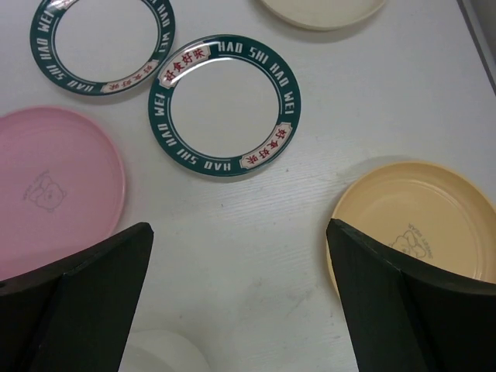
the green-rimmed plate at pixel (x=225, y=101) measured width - 17.9 cm
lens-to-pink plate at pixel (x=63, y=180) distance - 35.4 cm
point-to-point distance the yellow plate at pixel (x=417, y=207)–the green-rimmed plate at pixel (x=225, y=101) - 25.9 cm
